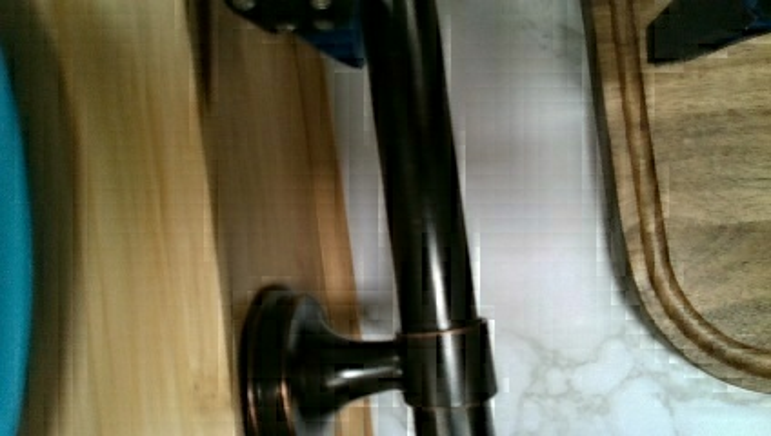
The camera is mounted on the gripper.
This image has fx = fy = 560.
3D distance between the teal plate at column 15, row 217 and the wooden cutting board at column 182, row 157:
3.1 cm
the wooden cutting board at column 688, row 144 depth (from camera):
20.8 cm
